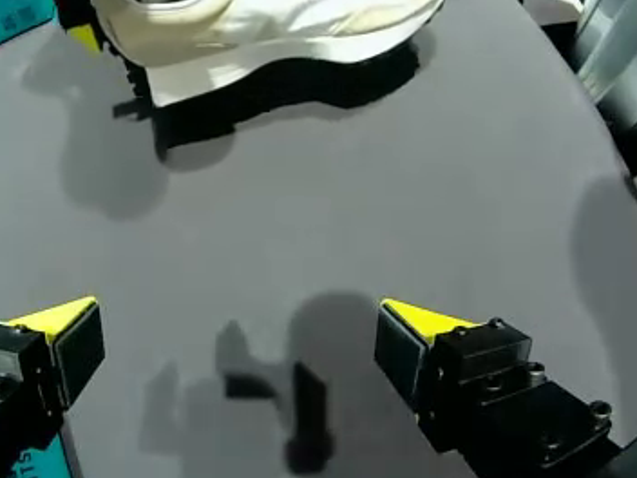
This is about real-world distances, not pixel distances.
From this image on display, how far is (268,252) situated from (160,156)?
12.9 centimetres

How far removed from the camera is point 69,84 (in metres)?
0.32

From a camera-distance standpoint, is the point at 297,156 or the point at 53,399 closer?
the point at 53,399

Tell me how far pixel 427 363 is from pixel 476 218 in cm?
24.4

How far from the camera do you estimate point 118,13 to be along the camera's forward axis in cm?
18.8

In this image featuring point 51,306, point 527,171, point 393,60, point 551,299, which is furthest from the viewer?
point 393,60

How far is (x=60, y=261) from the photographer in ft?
0.91

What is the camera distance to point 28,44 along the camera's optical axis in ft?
1.11

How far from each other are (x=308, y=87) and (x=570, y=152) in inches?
11.26

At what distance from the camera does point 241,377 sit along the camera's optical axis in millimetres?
267

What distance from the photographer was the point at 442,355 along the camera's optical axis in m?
0.09

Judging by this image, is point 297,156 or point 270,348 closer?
point 270,348

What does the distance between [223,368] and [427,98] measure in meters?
0.29

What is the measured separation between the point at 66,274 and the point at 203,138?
172 mm

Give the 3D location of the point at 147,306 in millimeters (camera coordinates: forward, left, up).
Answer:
(275, 129, -57)

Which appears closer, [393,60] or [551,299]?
[551,299]

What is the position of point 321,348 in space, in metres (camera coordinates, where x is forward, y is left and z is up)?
(0.276, -0.004, -0.081)

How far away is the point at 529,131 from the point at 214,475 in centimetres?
41.2

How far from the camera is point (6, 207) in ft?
0.93

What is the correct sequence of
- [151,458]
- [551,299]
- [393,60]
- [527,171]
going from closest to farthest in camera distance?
1. [151,458]
2. [551,299]
3. [527,171]
4. [393,60]

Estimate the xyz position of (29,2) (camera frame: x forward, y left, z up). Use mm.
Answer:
(309, 359, 286)

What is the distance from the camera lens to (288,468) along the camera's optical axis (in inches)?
9.85

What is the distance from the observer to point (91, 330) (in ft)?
0.32
